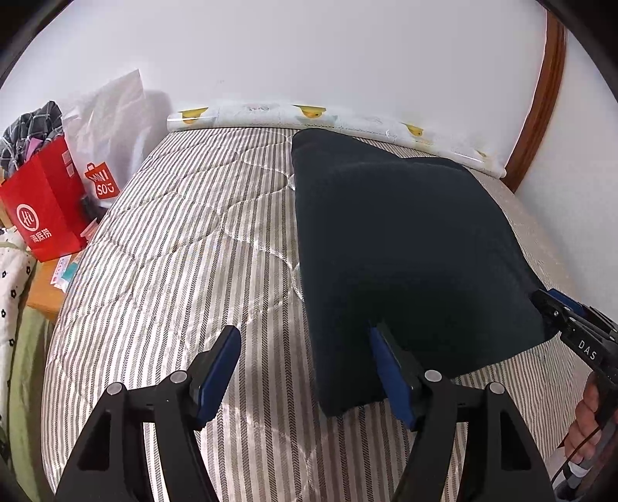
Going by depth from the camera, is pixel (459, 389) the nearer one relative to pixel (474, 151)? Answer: yes
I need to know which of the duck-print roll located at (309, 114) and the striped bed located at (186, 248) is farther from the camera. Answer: the duck-print roll
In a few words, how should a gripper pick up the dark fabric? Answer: Pinch an edge and lift gently.
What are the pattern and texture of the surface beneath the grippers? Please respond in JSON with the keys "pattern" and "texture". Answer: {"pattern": "striped", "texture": "quilted"}
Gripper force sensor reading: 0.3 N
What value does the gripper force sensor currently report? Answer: The gripper force sensor reports 0.3 N.
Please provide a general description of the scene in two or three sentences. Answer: A dark piece of fabric lies folded on a striped, quilted bed surface, with black and blue gripper fingers positioned around it. A long white roll with yellow designs lies along the far edge, and a red bag and a white bag stand to the left. A hand is partly visible at the right, near a second gripper.
